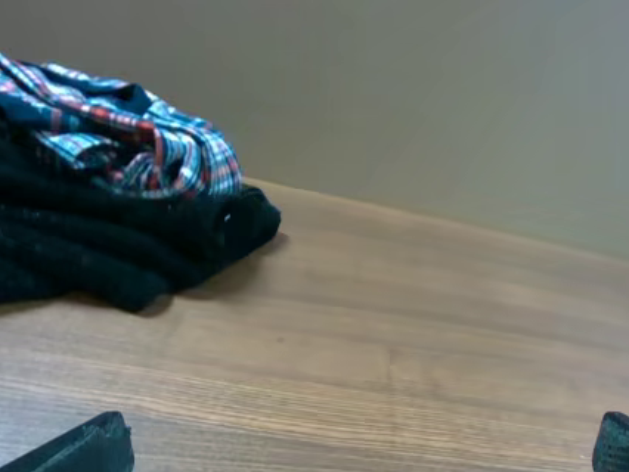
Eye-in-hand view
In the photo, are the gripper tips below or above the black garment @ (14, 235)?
below
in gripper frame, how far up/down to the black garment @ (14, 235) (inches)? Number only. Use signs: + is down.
1.9
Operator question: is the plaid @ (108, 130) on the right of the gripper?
nope
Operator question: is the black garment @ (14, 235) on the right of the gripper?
nope
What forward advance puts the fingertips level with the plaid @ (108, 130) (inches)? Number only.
11.6
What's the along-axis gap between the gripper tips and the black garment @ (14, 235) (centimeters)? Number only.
22.2
